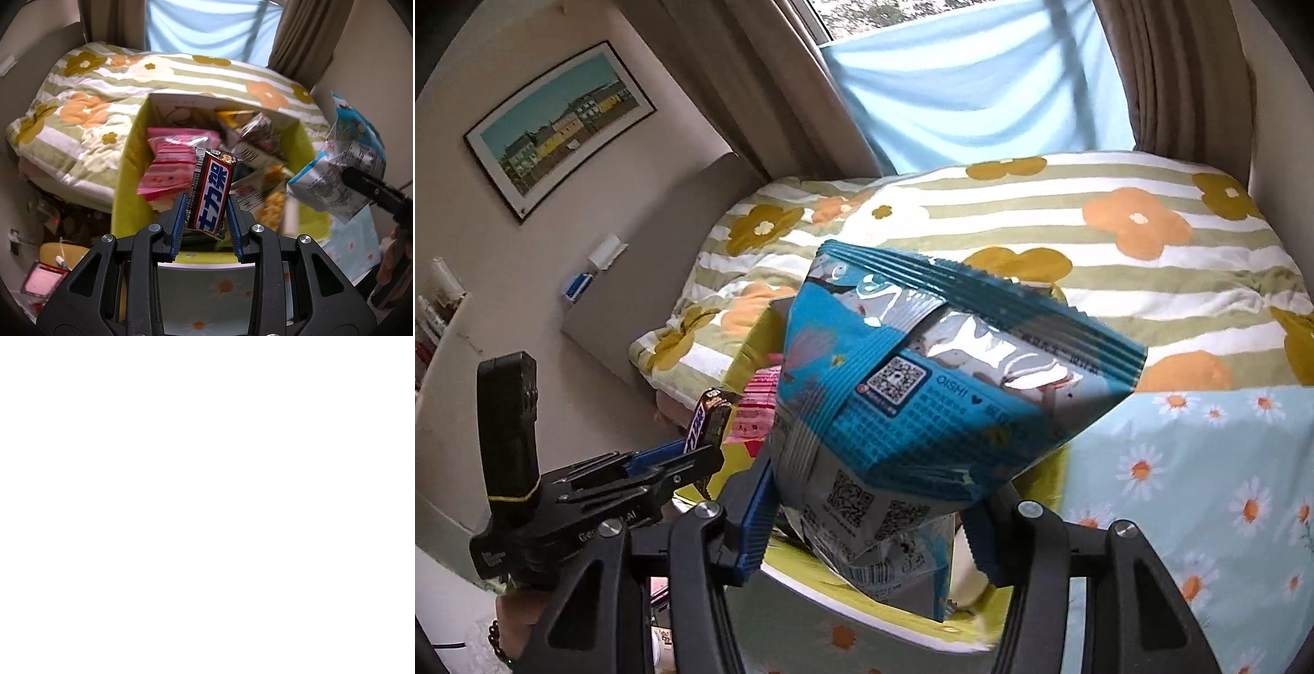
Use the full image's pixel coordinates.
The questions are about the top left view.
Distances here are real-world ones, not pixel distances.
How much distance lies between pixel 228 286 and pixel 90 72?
3.607ft

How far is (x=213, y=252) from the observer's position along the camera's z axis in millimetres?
224

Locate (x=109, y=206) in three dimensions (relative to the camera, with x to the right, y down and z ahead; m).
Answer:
(-0.347, 0.175, 0.477)

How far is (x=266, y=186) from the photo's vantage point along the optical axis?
0.865 feet

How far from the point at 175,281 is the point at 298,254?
24.2cm

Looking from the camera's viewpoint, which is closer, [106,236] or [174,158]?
[106,236]

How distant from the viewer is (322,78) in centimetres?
99.3

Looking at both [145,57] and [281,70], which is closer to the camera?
[145,57]

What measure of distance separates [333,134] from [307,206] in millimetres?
173

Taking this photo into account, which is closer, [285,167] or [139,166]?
[139,166]

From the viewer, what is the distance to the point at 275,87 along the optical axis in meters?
0.923

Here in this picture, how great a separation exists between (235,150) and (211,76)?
2.577ft

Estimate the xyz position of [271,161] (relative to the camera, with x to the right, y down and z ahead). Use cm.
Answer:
(10.7, 0.5, 24.4)

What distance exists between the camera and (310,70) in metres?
1.019

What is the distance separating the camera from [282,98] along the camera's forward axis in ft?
2.871

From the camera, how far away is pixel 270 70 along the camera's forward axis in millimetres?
1045

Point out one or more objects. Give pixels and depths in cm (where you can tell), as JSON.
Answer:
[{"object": "pink packet", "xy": [170, 165], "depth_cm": 19.0}, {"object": "dark foil packet", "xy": [257, 134], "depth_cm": 21.8}, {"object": "chocolate bar", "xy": [212, 193], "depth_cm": 11.5}, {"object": "striped flower quilt", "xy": [85, 102], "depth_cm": 54.8}, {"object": "open yellow-green box", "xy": [123, 179], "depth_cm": 17.8}, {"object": "pink box", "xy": [43, 281]}]

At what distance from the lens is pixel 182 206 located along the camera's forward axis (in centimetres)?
10.5
